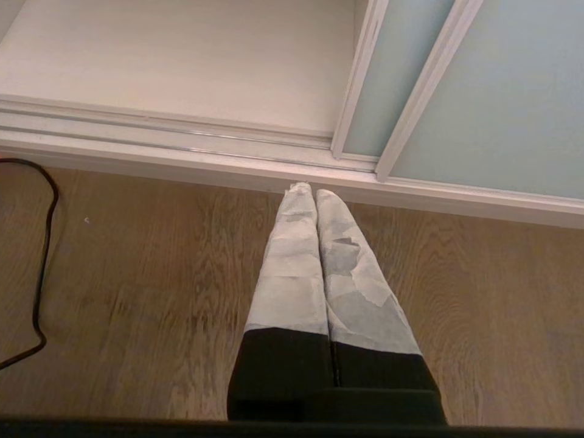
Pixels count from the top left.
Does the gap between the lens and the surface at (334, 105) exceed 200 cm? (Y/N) N.
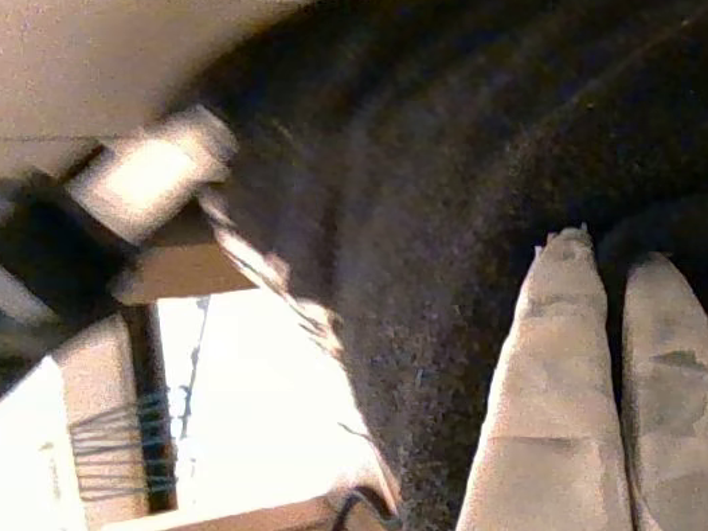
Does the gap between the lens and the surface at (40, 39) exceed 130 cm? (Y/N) N.
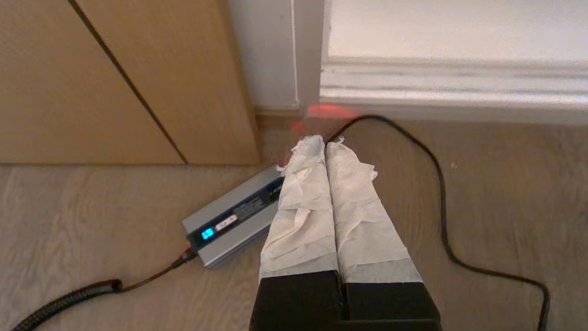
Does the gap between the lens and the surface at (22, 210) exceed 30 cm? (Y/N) Y.
